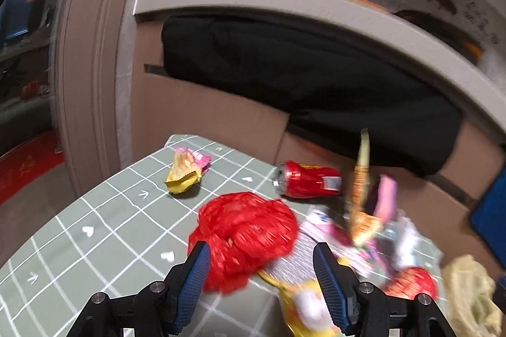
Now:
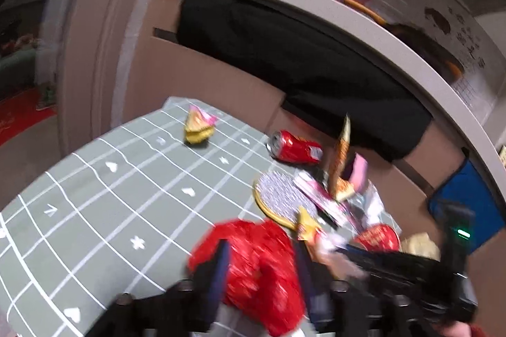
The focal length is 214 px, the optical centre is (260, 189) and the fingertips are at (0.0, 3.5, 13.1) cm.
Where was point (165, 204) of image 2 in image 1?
[139, 274]
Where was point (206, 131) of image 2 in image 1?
[189, 178]
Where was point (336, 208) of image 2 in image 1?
[357, 256]
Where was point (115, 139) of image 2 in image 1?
[95, 197]
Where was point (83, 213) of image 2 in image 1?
[59, 283]
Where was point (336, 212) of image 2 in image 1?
[357, 261]
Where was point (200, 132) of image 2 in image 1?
[180, 182]
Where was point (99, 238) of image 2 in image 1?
[71, 311]
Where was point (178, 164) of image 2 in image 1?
[159, 222]
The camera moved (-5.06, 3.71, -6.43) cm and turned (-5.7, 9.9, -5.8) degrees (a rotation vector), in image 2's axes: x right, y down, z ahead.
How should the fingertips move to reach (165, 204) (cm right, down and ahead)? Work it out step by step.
In image 1: (139, 274)
Lens distortion: too large to triangulate
Estimated depth ≈ 22.4 cm
Right of the camera ≈ -10.8 cm
Down from the camera ≈ 1.7 cm
Offset = (right, down, depth) - fingertips = (-10.8, 1.7, 22.4) - (0.0, 3.5, 13.1) = (-10.8, -1.8, 9.3) cm
Between the fingers? no
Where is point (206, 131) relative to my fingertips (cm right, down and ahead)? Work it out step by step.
In image 1: (189, 178)
Lens distortion: small
Corrected for the turn = (189, 178) rotated by (5.7, -9.9, 5.8) degrees = (147, 145)
Shift in x = 147 - 206 = -59 px
Pixels from centre = 147 - 260 = -113 px
Depth = (focal length · move right - pixels from centre · move ahead) / shift = (214 · (-5.06) - (-113) · (-6.43)) / (-59) = (-1082.84 - 726.59) / (-59) = -1809.43 / (-59) = 30.7 cm
Right of the camera ≈ -8.1 cm
Down from the camera ≈ -8.8 cm
Offset = (right, down, depth) - fingertips = (-8.1, -8.8, 30.7) - (0.0, 3.5, 13.1) = (-8.1, -12.3, 17.6) cm
Between the fingers? no
